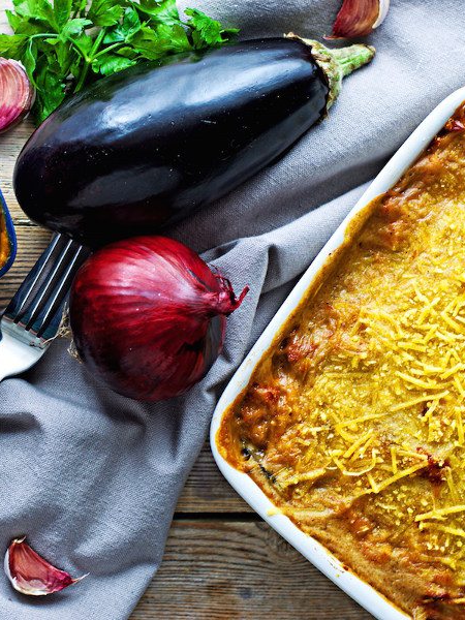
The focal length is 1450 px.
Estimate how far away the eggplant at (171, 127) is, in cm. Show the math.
Edge pixels: (46, 229), (364, 45)
Physical size ≈ 16.8 cm
Apparent size = sqrt((364 - 46)^2 + (229 - 45)^2) = 367 px
Depth = focal length * physical size / apparent size = 1450 * 16.8 / 367 = 66.4 cm
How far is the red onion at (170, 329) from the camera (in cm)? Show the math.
Edge pixels: (79, 268), (216, 359)
Physical size ≈ 7.4 cm
Apparent size = sqrt((216 - 79)^2 + (359 - 268)^2) = 164 px
Depth = focal length * physical size / apparent size = 1450 * 7.4 / 164 = 65.4 cm
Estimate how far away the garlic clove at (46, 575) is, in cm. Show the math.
Edge pixels: (13, 539), (82, 580)
Physical size ≈ 3.8 cm
Apparent size = sqrt((82 - 13)^2 + (580 - 539)^2) = 80 px
Depth = focal length * physical size / apparent size = 1450 * 3.8 / 80 = 68.9 cm
